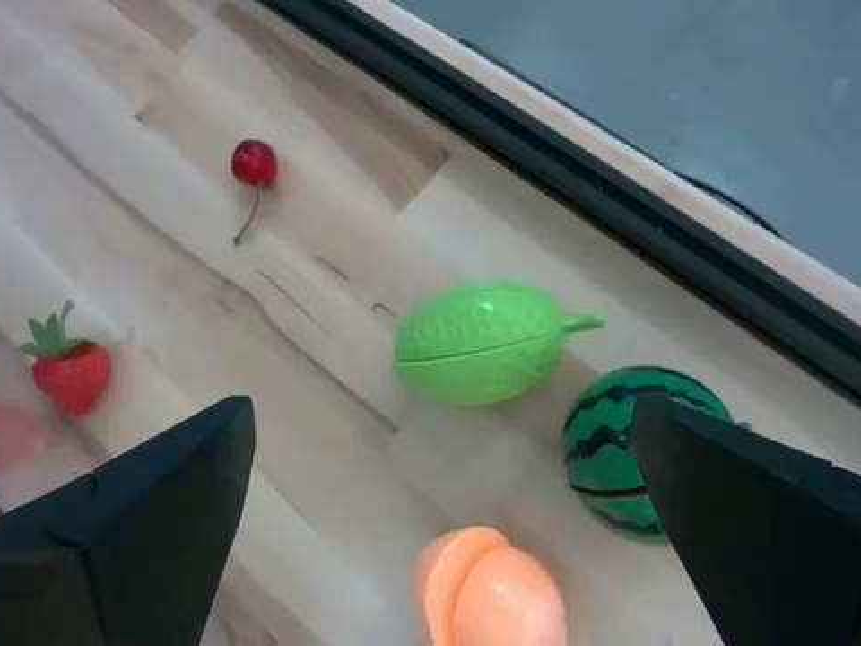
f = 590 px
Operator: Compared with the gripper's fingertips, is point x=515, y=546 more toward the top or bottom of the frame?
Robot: Point x=515, y=546 is nearer the bottom of the frame than the gripper's fingertips.
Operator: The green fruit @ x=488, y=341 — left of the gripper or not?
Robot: no
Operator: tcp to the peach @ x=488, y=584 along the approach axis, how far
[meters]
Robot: Roughly 0.063 meters ahead of the tips.
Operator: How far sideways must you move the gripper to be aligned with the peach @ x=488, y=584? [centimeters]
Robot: 1.9 centimeters to the right, more or less.
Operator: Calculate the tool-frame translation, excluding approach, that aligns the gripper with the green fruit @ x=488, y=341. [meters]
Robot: The gripper should go 0.021 meters to the right and 0.028 meters down.
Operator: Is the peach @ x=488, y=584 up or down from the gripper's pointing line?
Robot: In the end effector's frame, the vertical direction toward the peach @ x=488, y=584 is down.
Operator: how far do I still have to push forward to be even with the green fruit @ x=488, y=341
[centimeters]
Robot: Approximately 10.7 centimeters.
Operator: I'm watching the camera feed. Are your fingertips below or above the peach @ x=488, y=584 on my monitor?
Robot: In the photo, the fingertips are above the peach @ x=488, y=584.
